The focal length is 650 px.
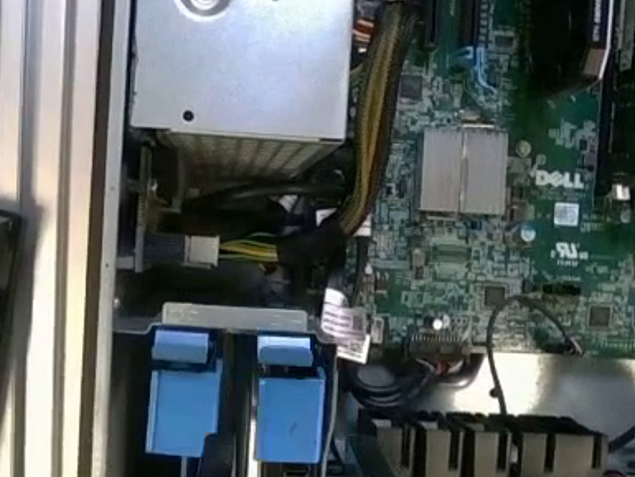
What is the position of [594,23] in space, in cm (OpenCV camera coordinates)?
(11.5, -9.0, 28.8)

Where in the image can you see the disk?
(286,405)

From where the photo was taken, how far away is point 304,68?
0.19 meters

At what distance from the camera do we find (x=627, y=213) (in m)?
0.36

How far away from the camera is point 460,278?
0.35m

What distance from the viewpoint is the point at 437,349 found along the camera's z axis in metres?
0.35

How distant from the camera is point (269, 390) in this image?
19.9 centimetres

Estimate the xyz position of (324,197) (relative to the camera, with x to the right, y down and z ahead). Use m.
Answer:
(0.002, -0.017, 0.268)

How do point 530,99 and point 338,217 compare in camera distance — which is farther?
point 530,99

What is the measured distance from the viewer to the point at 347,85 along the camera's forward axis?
7.61 inches

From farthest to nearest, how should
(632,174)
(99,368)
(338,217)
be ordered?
(632,174) → (338,217) → (99,368)

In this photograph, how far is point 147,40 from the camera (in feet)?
0.60

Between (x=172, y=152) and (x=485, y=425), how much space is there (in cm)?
17.9

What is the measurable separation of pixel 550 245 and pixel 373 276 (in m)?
0.10

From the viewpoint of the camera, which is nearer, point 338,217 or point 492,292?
point 338,217

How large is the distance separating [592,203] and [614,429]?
128 millimetres

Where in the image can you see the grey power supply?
[244, 17]

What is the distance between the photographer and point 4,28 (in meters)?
0.34

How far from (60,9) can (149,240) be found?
20.1cm

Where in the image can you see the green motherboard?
(574, 99)
